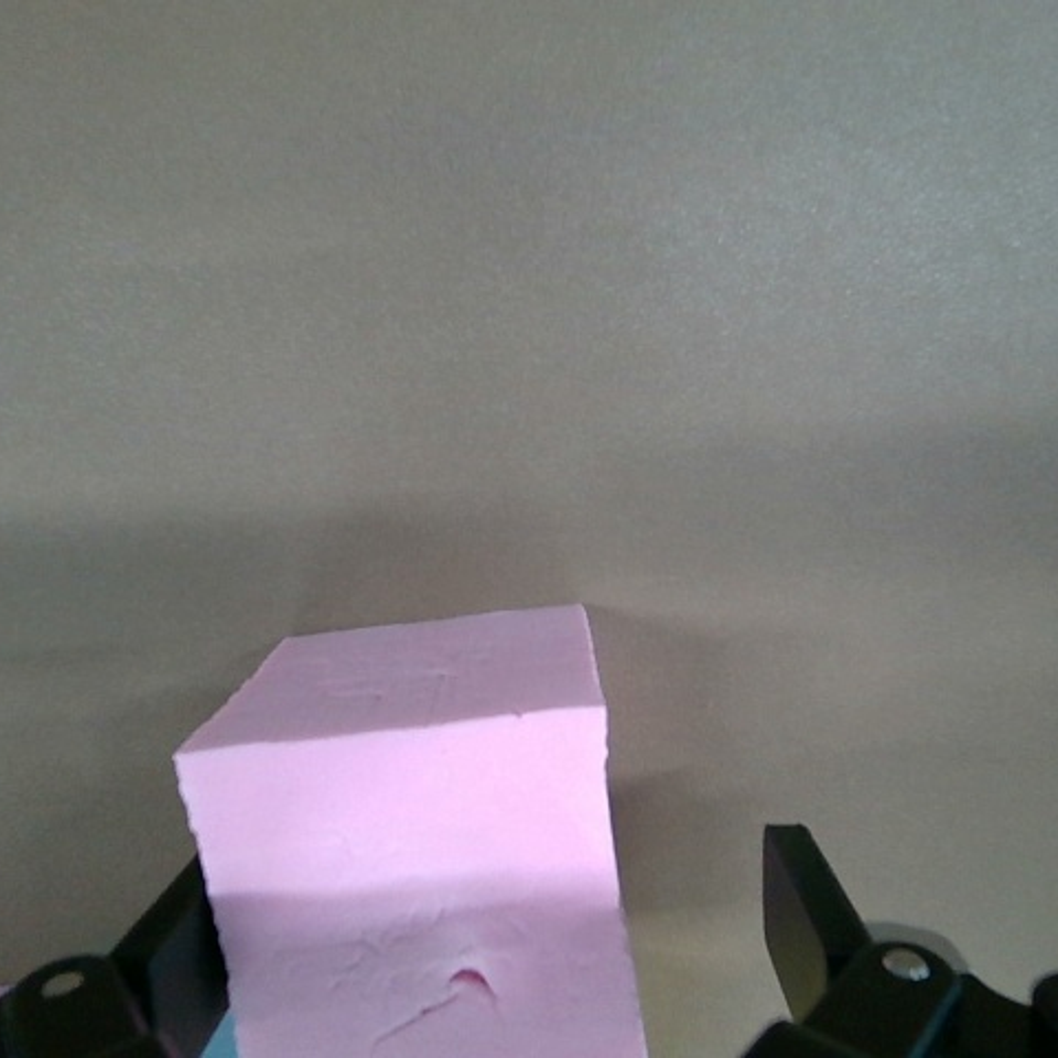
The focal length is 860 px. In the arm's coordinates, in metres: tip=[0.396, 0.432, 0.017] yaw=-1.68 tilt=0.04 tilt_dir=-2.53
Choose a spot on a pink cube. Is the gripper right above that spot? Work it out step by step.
Pink cube: at (422, 851)
Spot straight below the gripper: (513, 842)
Offset right in the image ≈ -0.011 m
Offset up in the image ≈ 0.020 m
Image right, in the arm's axes = (cos(yaw), sin(yaw)) = (cos(-1.68), sin(-1.68)) = (-0.109, -0.994)
Image up, in the arm's axes = (-sin(yaw), cos(yaw)) = (0.994, -0.109)
Move = offset right * image right + offset up * image up = -0.011 * (-0.109, -0.994) + 0.020 * (0.994, -0.109) = (0.021, 0.009) m
Target = tip + move = (0.396, 0.432) + (0.021, 0.009) = (0.417, 0.441) m
Distance to move = sqrt(0.021^2 + 0.009^2) = 0.023 m
Lined up (within 0.02 m)? 0.023 >= 0.02, so no
